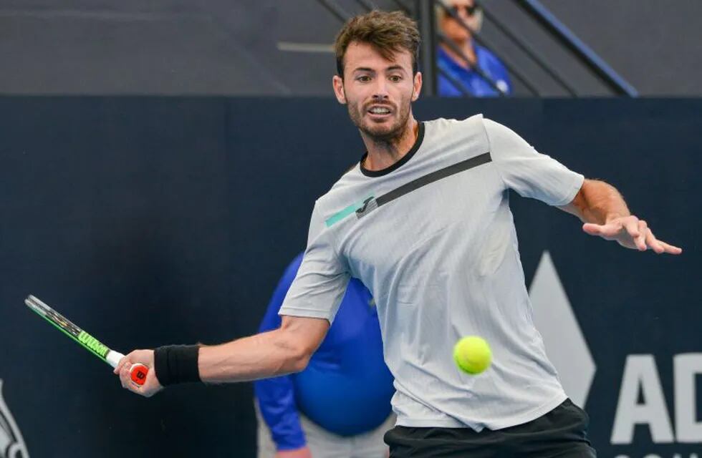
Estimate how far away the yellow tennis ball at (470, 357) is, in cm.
685.5
